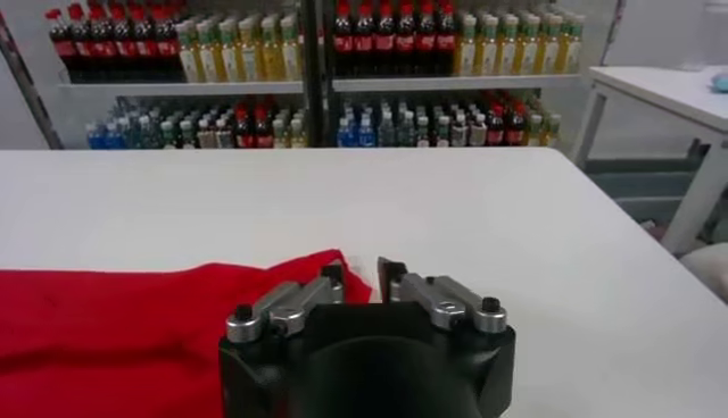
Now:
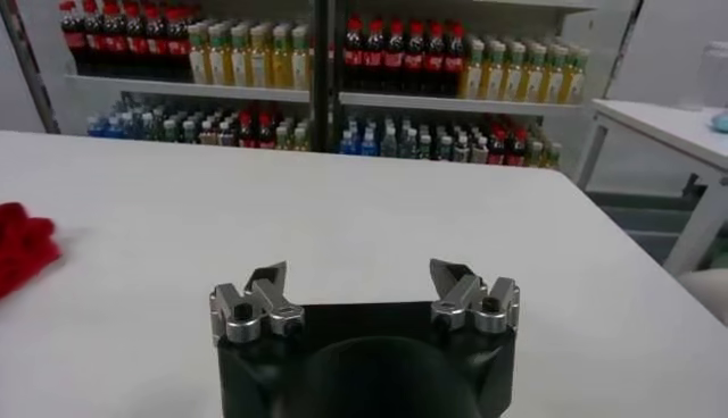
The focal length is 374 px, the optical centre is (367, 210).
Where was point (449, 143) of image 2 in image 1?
[447, 123]
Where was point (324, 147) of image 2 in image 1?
[321, 136]
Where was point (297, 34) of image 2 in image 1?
[285, 24]
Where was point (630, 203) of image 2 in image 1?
[634, 168]
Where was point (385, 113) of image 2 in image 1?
[380, 97]
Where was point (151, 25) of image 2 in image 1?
[139, 27]
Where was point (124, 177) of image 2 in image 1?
[127, 190]
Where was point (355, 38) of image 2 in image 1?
[344, 23]
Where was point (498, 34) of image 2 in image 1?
[490, 7]
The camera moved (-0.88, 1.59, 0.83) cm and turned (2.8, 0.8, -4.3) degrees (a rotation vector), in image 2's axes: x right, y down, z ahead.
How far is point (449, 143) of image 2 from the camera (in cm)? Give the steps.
In image 1: (447, 123)
Lens distortion: small
Without the rotation = (447, 123) rotated by (-2.8, -0.8, 4.3) degrees = (446, 148)
Parallax in y = 148 − 143 = 5 px, too small to triangulate
Depth ≈ 139.7 cm
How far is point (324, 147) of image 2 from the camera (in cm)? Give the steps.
In image 1: (321, 136)
Lens distortion: small
Without the rotation = (321, 136) rotated by (-2.8, -0.8, 4.3) degrees = (321, 151)
Parallax in y = 151 − 147 = 4 px, too small to triangulate
Depth ≈ 134.0 cm
